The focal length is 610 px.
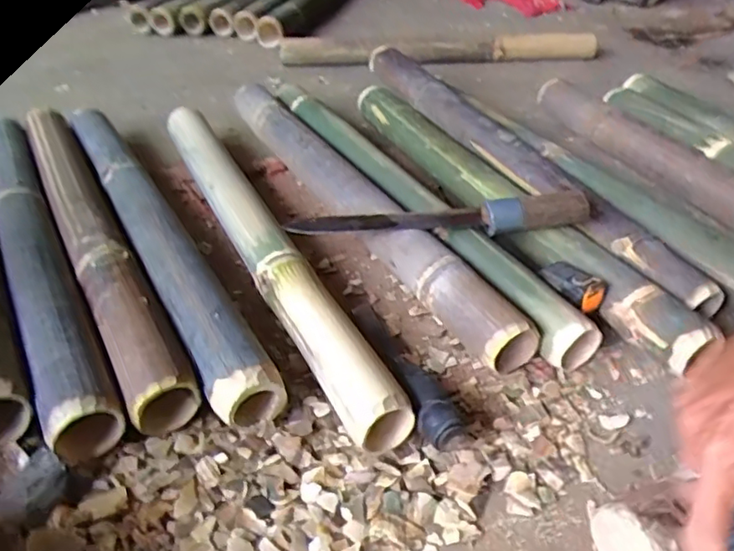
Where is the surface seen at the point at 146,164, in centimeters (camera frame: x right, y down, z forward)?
(-31.4, -15.8, 86.0)

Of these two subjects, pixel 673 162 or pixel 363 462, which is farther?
pixel 673 162

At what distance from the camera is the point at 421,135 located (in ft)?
2.758

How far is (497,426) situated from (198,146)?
1.827 feet

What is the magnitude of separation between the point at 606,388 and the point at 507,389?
0.093 m

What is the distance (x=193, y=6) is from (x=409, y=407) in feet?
4.717

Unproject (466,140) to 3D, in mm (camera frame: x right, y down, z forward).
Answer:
(132, -179, 804)

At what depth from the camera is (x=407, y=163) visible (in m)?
0.853

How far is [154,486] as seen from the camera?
1.530 ft

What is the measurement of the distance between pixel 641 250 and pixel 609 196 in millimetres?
91

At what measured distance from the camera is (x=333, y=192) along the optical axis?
2.426 ft

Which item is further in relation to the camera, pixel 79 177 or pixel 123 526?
pixel 79 177

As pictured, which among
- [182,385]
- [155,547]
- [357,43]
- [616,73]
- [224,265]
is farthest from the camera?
[357,43]

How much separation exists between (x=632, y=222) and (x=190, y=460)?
1.642 ft

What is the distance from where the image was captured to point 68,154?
2.627ft

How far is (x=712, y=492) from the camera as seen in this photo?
287 millimetres

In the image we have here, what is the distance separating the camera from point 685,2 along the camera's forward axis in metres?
1.376

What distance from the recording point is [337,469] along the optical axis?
487mm

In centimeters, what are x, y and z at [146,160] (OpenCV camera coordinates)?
(-32.0, -16.7, 87.7)

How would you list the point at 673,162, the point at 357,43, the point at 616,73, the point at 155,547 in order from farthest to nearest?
1. the point at 357,43
2. the point at 616,73
3. the point at 673,162
4. the point at 155,547

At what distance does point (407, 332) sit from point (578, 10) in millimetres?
1083

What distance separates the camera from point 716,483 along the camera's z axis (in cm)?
28.6

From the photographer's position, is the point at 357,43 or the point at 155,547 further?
the point at 357,43
